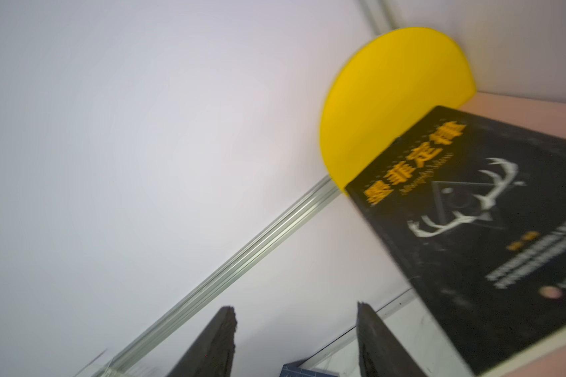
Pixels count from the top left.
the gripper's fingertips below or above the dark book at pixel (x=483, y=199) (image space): Below.
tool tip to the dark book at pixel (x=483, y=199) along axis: 3.8 inches.
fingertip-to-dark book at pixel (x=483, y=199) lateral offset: Right by 6.2 inches.
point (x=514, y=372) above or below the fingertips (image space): Below.
